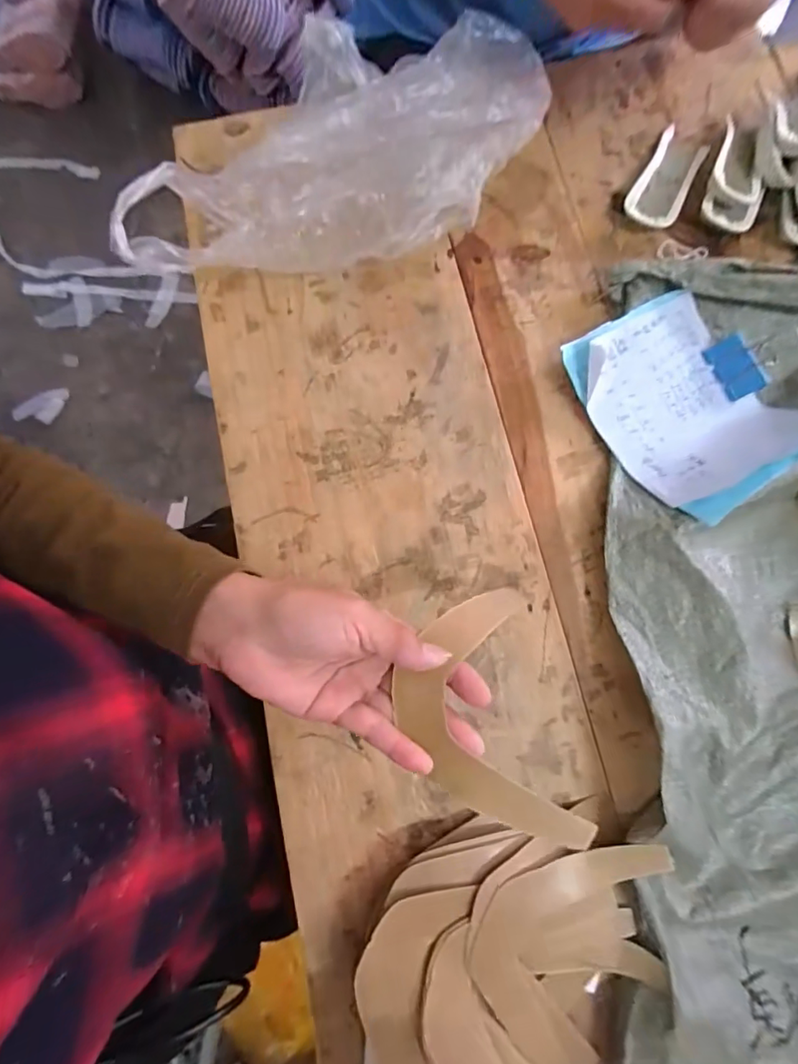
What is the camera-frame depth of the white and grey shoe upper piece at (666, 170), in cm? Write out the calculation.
Edge pixels: (691, 140), (641, 225)
Actual span across the line of sight ≈ 9.2 cm
Apparent span = sqrt((691 - 641)^2 + (225 - 140)^2) = 99 px
Focal length ≈ 480 px
Distance from the camera = focal length * actual span / apparent span = 480 * 9.2 / 99 = 44.6 cm
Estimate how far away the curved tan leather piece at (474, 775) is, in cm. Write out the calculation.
Edge pixels: (487, 592), (573, 850)
Actual span across the line of sight ≈ 15.9 cm
Apparent span = sqrt((573 - 487)^2 + (850 - 592)^2) = 272 px
Distance from the camera = focal length * actual span / apparent span = 480 * 15.9 / 272 = 28.1 cm
